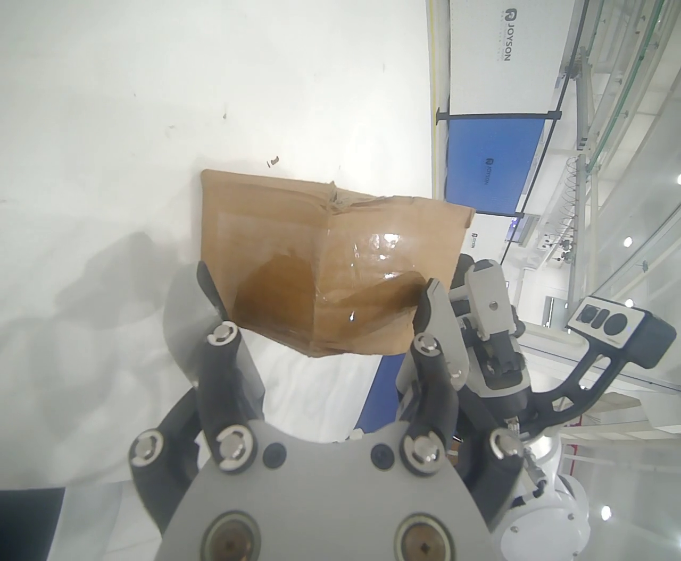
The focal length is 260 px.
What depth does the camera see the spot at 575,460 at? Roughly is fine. about 536 cm
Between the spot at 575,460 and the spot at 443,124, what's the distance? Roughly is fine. about 785 cm
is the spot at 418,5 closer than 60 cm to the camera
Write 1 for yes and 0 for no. 1
